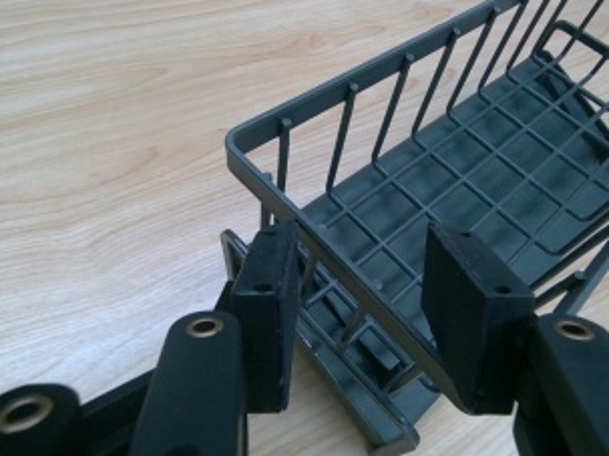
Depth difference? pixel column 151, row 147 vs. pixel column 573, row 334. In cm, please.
17.5 centimetres more distance.
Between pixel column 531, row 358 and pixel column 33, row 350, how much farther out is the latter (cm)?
Pixel column 33, row 350 sits 11.0 centimetres further back.
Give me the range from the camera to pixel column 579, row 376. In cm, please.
Roughly 5.9 centimetres from the viewpoint.
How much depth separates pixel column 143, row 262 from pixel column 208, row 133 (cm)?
Depth difference is 4.6 centimetres.
